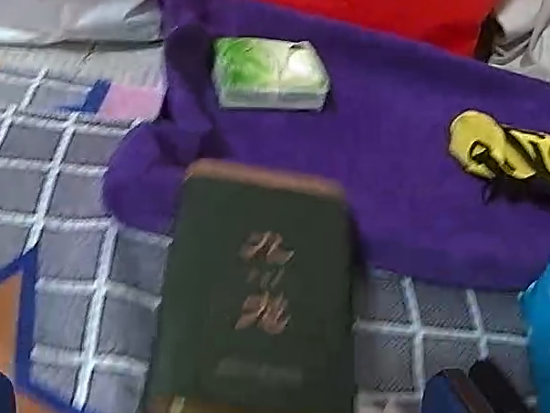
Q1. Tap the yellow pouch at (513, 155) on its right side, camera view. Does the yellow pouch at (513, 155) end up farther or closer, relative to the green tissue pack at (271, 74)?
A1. Closer

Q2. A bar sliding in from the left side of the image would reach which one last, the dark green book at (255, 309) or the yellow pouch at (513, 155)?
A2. The yellow pouch

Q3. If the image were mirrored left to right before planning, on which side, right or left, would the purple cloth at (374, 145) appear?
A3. Left

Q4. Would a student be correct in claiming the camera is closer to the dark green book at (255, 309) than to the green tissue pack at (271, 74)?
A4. Yes

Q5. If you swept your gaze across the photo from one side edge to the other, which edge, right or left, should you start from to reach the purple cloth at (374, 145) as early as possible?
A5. Right

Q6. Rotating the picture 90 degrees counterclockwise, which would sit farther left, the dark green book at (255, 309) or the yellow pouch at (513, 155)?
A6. The yellow pouch

